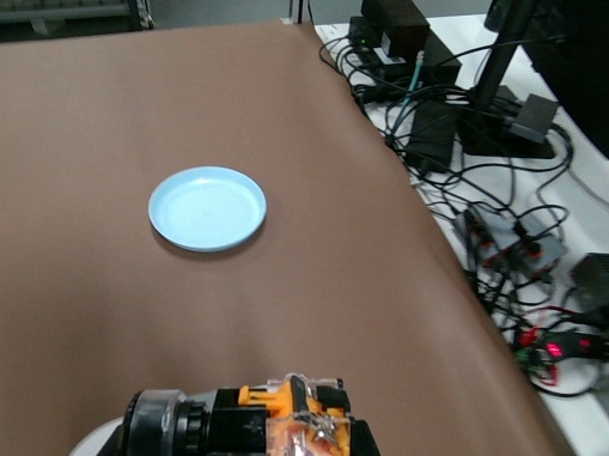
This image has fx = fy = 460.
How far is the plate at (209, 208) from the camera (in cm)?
72.7
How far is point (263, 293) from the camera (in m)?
0.664
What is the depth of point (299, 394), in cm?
14.2
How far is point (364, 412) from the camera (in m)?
0.560
